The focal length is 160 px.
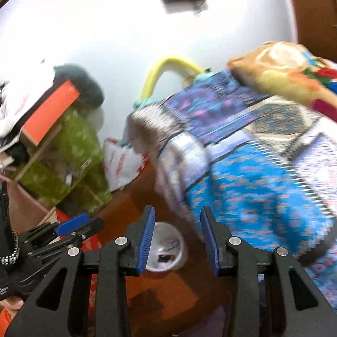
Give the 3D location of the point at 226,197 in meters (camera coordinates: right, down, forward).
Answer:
(0.106, 0.054, 0.277)

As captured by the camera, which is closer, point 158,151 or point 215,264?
point 215,264

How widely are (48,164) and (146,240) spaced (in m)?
0.693

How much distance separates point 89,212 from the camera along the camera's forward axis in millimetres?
914

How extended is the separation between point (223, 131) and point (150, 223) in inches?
12.57

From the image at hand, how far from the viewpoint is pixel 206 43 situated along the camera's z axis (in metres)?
1.013

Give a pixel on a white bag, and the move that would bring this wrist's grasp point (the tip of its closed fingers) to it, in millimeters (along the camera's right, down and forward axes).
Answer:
[120,163], offset (-293, -71, 798)

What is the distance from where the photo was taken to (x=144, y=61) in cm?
91.7

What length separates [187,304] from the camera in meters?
0.480

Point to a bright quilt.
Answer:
(322, 85)

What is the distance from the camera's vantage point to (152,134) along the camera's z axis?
416 mm

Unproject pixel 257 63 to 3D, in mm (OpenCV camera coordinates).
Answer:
(368, -447, 483)

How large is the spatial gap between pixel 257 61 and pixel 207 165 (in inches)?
22.13

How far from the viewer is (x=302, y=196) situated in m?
0.200

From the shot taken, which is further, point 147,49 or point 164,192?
point 147,49

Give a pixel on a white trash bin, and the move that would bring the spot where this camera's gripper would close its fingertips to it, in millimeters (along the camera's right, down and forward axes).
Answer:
(166, 248), offset (-19, 315, 514)

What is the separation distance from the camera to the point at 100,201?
0.910m

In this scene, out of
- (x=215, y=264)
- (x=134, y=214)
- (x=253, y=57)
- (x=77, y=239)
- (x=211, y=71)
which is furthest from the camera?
(x=211, y=71)

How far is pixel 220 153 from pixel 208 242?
10.14 inches

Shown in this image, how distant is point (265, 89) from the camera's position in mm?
454
